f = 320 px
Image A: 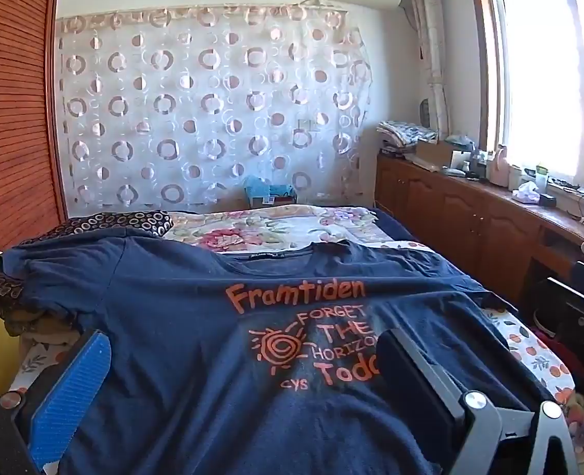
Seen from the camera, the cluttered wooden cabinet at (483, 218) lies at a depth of 144.3 centimetres.
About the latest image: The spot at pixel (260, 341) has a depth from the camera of 34.7 centimetres.
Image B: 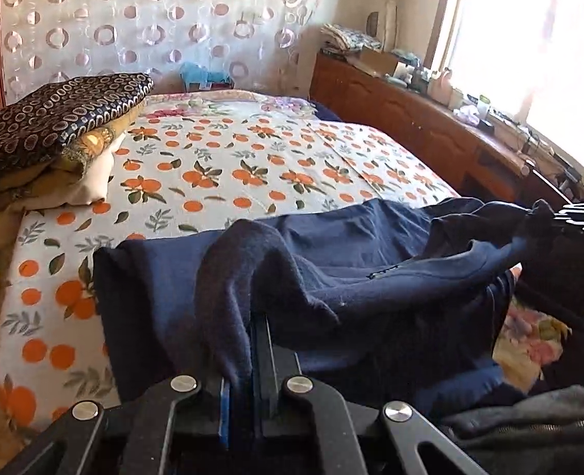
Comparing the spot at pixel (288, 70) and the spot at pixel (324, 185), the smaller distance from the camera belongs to the spot at pixel (324, 185).
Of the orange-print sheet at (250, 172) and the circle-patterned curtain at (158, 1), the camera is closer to the orange-print sheet.
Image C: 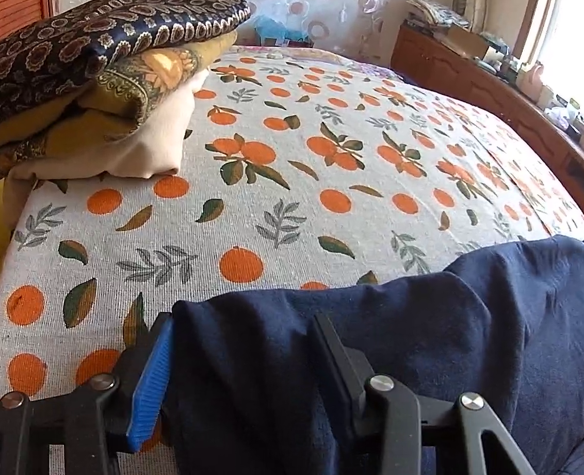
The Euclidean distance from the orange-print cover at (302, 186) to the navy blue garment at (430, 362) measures 12.4 centimetres.
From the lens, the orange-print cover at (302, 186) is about 19.3 centimetres away.
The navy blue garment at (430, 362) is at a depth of 11.1 centimetres.
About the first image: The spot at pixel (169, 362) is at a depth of 28.9 centimetres.
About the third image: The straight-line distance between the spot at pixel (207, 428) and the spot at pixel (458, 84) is 199.9 centimetres.
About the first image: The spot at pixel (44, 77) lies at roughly 84.2 centimetres from the camera.
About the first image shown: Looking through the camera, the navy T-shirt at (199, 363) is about 29.6 centimetres away.
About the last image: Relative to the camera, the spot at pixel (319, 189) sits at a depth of 19.6 centimetres.
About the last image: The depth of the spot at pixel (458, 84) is 152.5 centimetres.
